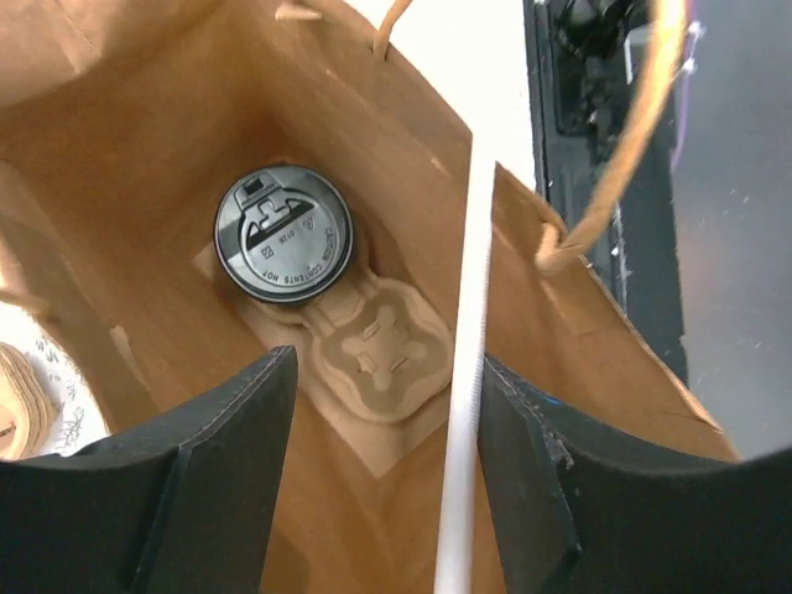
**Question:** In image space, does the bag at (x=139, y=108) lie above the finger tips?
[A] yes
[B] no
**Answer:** [A]

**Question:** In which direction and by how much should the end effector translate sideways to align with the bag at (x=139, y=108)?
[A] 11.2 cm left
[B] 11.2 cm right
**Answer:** [A]

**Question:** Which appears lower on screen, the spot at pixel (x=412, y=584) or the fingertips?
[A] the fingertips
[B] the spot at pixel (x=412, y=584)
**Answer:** [B]

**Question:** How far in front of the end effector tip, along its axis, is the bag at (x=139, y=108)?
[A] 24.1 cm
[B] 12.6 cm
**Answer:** [B]

